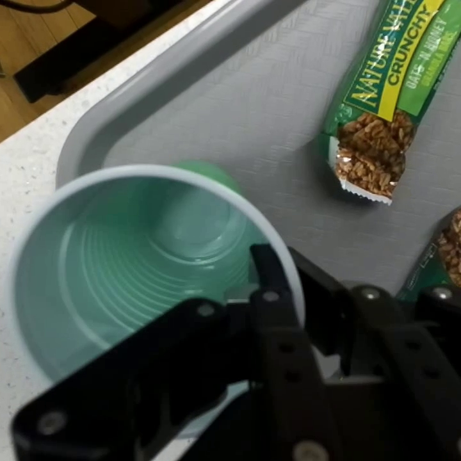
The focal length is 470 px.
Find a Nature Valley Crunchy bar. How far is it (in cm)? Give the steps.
Position in the image: (381, 100)
Edges: (350, 67), (429, 102)
Size in pixels = √((429 − 350)² + (102 − 67)²) = 86 px
True size ≈ 4.0 cm
Depth = focal length × true size / size in pixels = 470 × 4.0 / 86 = 21.9 cm
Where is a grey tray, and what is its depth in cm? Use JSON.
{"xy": [222, 104], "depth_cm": 25.2}
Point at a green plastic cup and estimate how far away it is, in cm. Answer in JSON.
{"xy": [136, 242], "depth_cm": 23.0}
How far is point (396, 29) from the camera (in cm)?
21.2
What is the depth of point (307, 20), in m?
0.237
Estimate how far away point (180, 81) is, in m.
0.245
